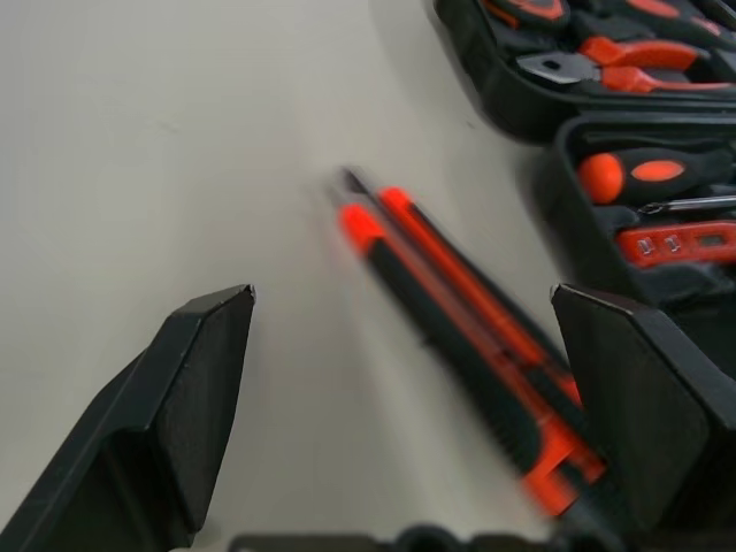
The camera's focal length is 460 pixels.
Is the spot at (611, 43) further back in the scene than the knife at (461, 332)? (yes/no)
Yes

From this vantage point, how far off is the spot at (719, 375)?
Roughly 63 mm

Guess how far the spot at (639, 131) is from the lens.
Roughly 209 mm

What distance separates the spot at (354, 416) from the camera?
Roughly 122 mm

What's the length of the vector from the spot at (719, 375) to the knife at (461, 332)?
Roughly 82 mm

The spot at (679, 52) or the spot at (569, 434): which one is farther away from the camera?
The spot at (679, 52)

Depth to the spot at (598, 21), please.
Roughly 258 mm

